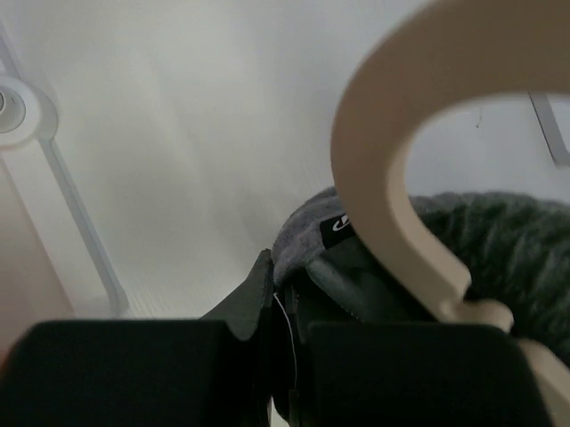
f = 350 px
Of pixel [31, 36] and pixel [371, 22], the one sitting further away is pixel [371, 22].
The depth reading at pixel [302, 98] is 33.7 cm.
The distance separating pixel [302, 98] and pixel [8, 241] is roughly 28.4 cm.
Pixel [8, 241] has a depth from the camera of 28.2 cm.
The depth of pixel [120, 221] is 30.0 cm.
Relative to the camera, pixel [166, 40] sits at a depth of 31.2 cm.
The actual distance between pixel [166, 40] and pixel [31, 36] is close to 10.9 cm.
